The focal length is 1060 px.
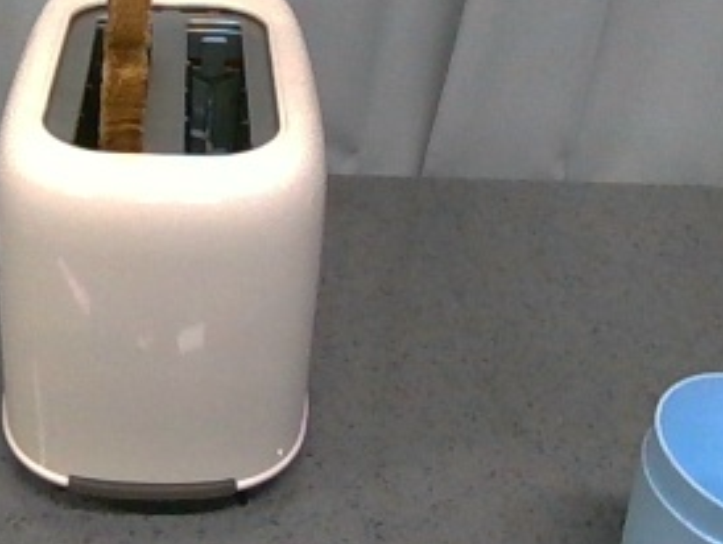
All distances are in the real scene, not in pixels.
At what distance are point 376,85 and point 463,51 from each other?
63 millimetres

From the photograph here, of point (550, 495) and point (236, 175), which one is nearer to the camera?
point (236, 175)

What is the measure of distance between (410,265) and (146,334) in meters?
0.27

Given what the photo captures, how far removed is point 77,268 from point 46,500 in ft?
0.42

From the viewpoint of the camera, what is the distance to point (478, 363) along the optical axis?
1.854 feet

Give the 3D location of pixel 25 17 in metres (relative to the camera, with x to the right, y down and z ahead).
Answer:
(-0.205, -0.156, 0.622)

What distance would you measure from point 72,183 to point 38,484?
15.9 centimetres

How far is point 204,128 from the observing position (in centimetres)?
44.2

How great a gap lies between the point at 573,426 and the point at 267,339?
0.635 feet

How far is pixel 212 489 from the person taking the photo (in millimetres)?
441

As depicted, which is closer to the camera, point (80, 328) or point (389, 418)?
point (80, 328)

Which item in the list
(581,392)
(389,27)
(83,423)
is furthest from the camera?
(389,27)

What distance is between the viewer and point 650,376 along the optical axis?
0.57 m

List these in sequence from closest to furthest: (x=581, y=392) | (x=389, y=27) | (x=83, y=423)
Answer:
(x=83, y=423), (x=581, y=392), (x=389, y=27)

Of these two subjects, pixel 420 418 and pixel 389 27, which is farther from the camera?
pixel 389 27

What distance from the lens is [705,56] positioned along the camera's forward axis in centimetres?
69.2

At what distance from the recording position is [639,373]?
575 millimetres

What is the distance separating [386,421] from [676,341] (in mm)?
185

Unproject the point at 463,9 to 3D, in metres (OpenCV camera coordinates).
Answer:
(0.061, -0.162, 0.657)

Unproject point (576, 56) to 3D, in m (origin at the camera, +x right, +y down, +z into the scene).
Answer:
(0.132, -0.134, 0.673)

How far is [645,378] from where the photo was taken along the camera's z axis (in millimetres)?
571

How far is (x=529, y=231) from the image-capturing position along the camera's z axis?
0.68 m

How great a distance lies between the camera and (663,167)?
0.74 meters
